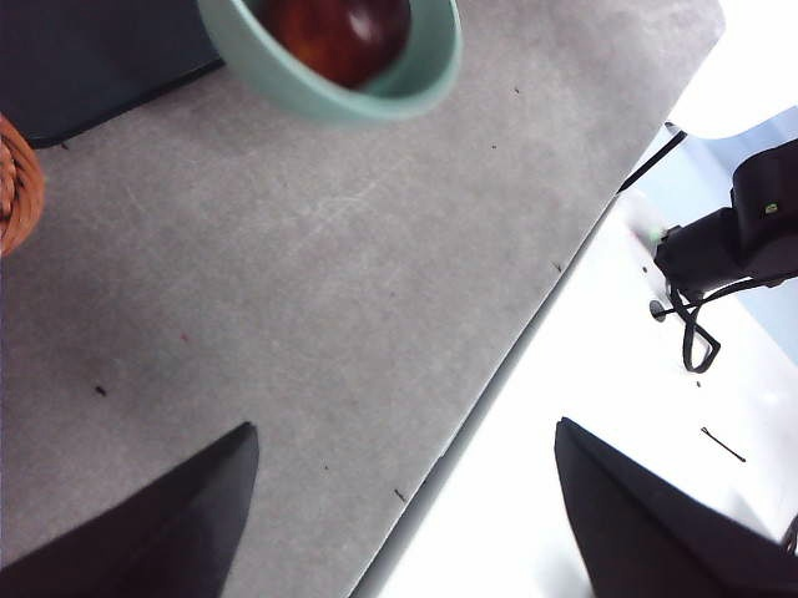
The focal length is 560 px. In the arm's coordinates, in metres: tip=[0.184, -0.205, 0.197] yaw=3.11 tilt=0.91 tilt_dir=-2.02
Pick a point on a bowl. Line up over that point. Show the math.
Bowl: pixel (331, 100)
Going straight down, the gripper lands at: (239, 510)
Error right in the image ~ -0.004 m
Error up in the image ~ 0.153 m
Image right, in the arm's axes = (cos(yaw), sin(yaw)) = (cos(3.11), sin(3.11)) = (-1.000, 0.032)
Image up, in the arm's axes = (-sin(yaw), cos(yaw)) = (-0.032, -1.000)
Move = error right * image right + error up * image up = -0.004 * (-1.000, 0.032) + 0.153 * (-0.032, -1.000) = (-0.001, -0.153) m
Target = tip + move = (0.184, -0.205) + (-0.001, -0.153) = (0.183, -0.358) m
Length of the move = sqrt((-0.001)**2 + (-0.153)**2) = 0.153 m
Already lined up (within 0.02 m)? 0.153 >= 0.02, so no
